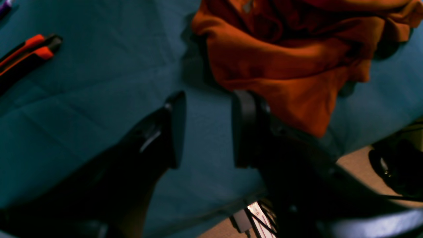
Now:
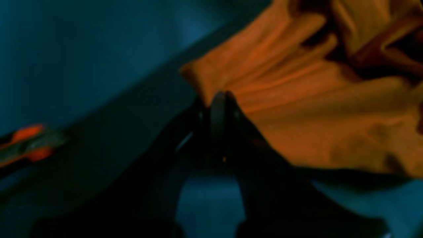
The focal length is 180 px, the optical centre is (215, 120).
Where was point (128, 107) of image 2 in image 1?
[108, 19]
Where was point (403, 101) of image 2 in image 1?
out of view
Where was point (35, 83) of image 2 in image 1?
[41, 17]
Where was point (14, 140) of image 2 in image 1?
[25, 45]
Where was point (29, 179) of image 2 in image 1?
[34, 80]
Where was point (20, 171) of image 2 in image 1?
[28, 76]
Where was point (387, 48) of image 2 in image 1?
out of view
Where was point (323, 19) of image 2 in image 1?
out of view
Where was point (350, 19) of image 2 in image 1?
out of view
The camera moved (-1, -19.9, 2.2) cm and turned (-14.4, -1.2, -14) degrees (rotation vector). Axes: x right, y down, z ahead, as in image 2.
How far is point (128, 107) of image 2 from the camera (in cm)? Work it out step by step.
Same point in image 1: (108, 19)
Lens distortion: small
Corrected for the turn = (108, 19) rotated by (14.4, 1.2, 14) degrees = (129, -80)
Parallax in y = -80 - 107 = -187 px
Pixels from centre = -80 - 120 = -200 px
Depth = (focal length * move down - pixels from centre * move ahead) / parallax = (180 * (-19.9) - (-200) * 2.2) / (-187) = (-3582 - (-440)) / (-187) = -3142 / (-187) = 16.8 cm
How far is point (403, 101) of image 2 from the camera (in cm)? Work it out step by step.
Same point in image 1: out of view, so can't triangulate
Depth by eye ≈ 15.6 cm
